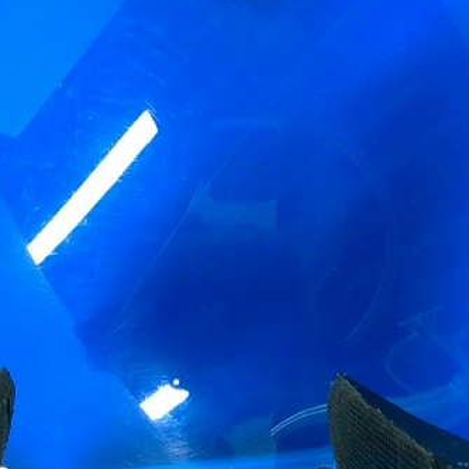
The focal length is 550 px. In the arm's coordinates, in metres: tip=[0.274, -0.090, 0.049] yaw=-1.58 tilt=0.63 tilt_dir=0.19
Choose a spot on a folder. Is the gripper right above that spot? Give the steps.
Folder: pixel (273, 228)
Spot straight below the gripper: (185, 344)
Gap right in the picture: about 0.027 m
Gap up in the picture: about 0.038 m
Picture right, in the arm's axes = (cos(yaw), sin(yaw)) = (cos(-1.58), sin(-1.58)) = (-0.009, -1.000)
Picture up, in the arm's axes = (-sin(yaw), cos(yaw)) = (1.000, -0.009)
Move = gap right * picture right + gap up * picture up = 0.027 * (-0.009, -1.000) + 0.038 * (1.000, -0.009) = (0.038, -0.027) m
Target = tip + move = (0.274, -0.090) + (0.038, -0.027) = (0.312, -0.117) m
Distance to move = sqrt(0.038^2 + (-0.027)^2) = 0.047 m
Lined up (within 0.02 m)? 0.047 >= 0.02, so no
